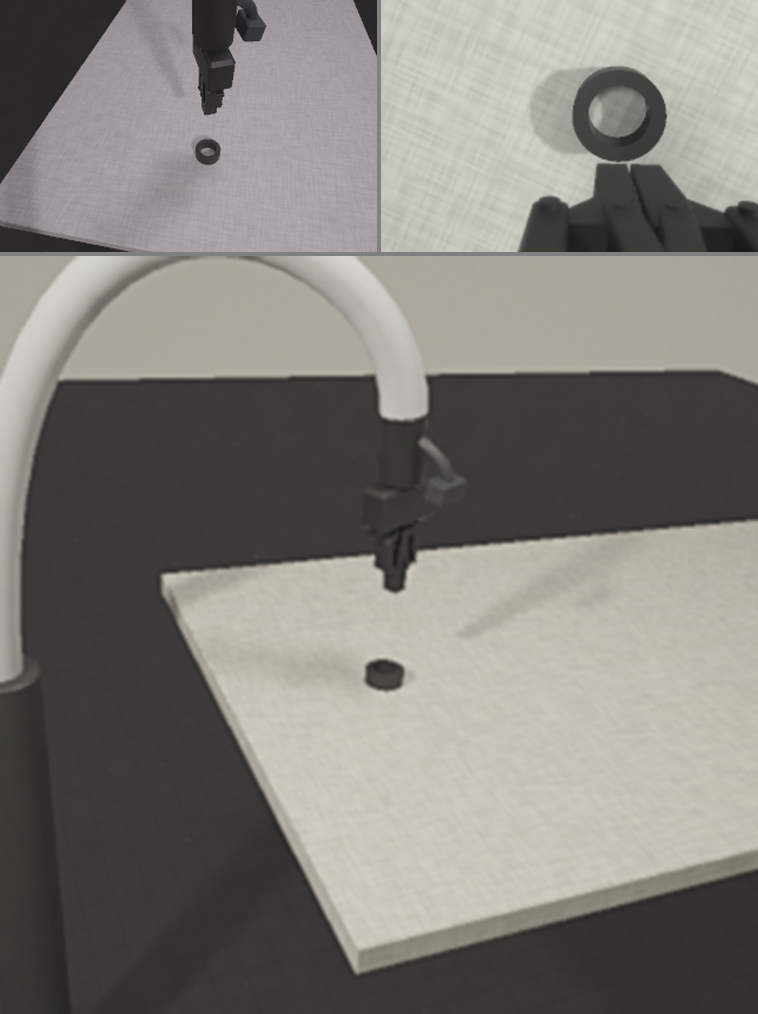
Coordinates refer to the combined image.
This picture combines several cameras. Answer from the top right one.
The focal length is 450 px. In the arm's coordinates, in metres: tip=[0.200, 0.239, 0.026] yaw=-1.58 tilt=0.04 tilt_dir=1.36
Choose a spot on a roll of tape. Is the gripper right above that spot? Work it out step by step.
Roll of tape: at (626, 143)
Where the gripper would land: (610, 110)
Error right in the picture ≈ 0.008 m
Error up in the picture ≈ -0.015 m
Picture right, in the arm's axes = (cos(yaw), sin(yaw)) = (cos(-1.58), sin(-1.58)) = (-0.009, -1.000)
Picture up, in the arm's axes = (-sin(yaw), cos(yaw)) = (1.000, -0.009)
Move = error right × picture right + error up × picture up = 0.008 × (-0.009, -1.000) + (-0.015) × (1.000, -0.009) = (-0.015, -0.008) m
Target = tip + move = (0.200, 0.239) + (-0.015, -0.008) = (0.185, 0.231) m
Distance to move = √((-0.015)² + (-0.008)²) = 0.017 m
Lined up (within 0.02 m)? 0.017 < 0.02, so yes
